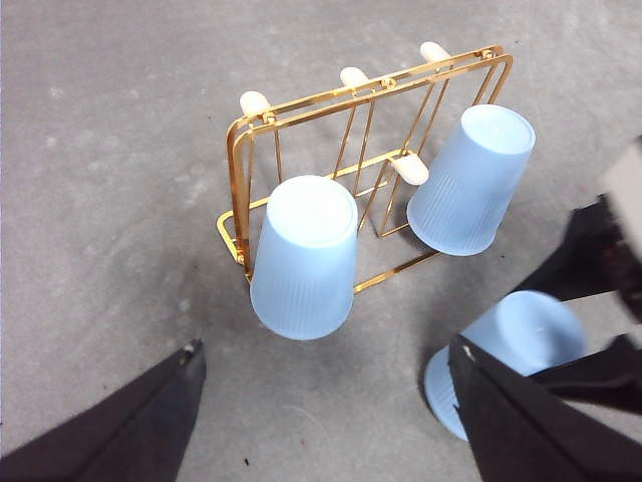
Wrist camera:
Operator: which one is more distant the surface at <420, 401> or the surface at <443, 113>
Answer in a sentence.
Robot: From the camera's viewpoint, the farther of the surface at <420, 401> and the surface at <443, 113> is the surface at <443, 113>.
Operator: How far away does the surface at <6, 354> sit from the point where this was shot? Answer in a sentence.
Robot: The range from the camera to the surface at <6, 354> is 14.0 inches.
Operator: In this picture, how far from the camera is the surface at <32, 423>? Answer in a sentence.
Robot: The distance between the lens and the surface at <32, 423> is 13.2 inches.
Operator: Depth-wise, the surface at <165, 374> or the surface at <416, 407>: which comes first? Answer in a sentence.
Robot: Between the surface at <165, 374> and the surface at <416, 407>, the one that comes first in depth is the surface at <165, 374>.
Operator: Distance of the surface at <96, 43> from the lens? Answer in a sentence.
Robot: The distance between the camera and the surface at <96, 43> comes out to 21.4 inches.
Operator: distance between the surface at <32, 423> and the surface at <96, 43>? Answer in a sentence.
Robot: As the crow flies, the surface at <32, 423> to the surface at <96, 43> is 16.9 inches.
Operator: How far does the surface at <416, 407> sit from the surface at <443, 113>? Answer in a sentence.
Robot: distance from the surface at <443, 113> to the surface at <416, 407> is roughly 14.1 inches
